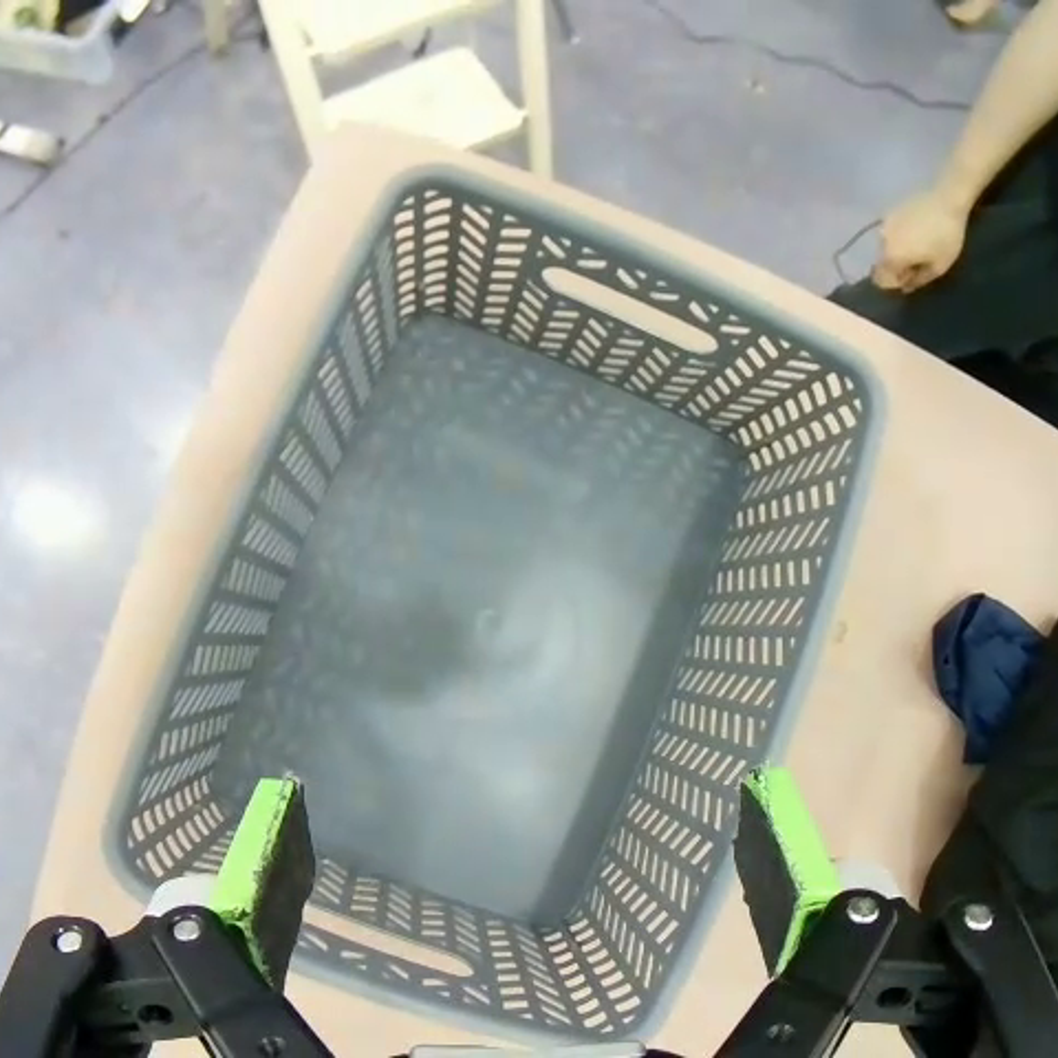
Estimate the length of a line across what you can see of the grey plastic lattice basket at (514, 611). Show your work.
Actual span ≈ 22.3 cm
Opposite edges: (233, 513), (785, 731)
Span in the image = √((785 − 233)² + (731 − 513)²) = 593 px
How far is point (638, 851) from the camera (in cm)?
35.0
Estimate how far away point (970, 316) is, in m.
0.637
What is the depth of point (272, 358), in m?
0.406
